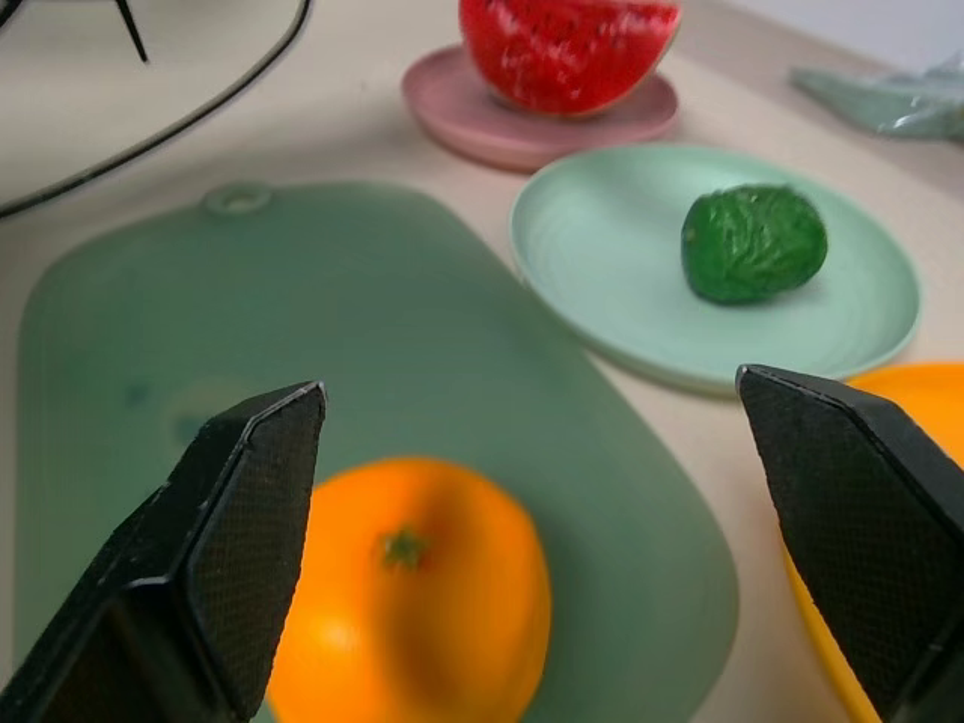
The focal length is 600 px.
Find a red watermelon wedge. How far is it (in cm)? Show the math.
Location: (553, 56)
Edges: (472, 57), (660, 57)
Span in pixels = 660 - 472 = 188 px
True span ≈ 12.6 cm
Distance from the camera = focal length × true span / span in pixels = 600 × 12.6 / 188 = 40.2 cm
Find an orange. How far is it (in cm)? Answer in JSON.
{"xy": [416, 624], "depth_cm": 12.2}
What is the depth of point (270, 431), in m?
0.076
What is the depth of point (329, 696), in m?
0.117
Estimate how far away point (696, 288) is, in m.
0.285
